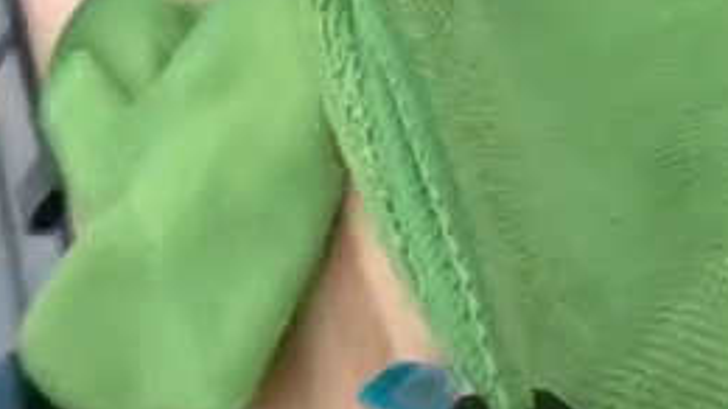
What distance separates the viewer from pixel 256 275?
34.1 centimetres

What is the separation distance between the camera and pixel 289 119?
0.338 metres

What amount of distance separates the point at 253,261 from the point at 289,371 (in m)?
0.050

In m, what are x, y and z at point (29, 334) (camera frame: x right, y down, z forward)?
(-0.152, 0.060, 0.416)

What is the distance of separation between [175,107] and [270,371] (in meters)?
0.113

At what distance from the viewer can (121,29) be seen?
0.411m

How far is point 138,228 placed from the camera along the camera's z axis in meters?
0.365

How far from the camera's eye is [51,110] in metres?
0.427

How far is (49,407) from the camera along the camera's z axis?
42.8 centimetres

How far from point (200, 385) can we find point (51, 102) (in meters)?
0.157

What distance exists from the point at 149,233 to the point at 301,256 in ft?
0.210

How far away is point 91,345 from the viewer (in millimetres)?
409

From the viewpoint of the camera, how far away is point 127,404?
42.3 cm

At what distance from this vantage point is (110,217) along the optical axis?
14.91 inches

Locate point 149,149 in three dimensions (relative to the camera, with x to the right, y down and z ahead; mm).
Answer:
(-86, -21, 373)

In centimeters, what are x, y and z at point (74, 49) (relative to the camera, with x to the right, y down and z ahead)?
(-13.2, -7.0, 42.8)
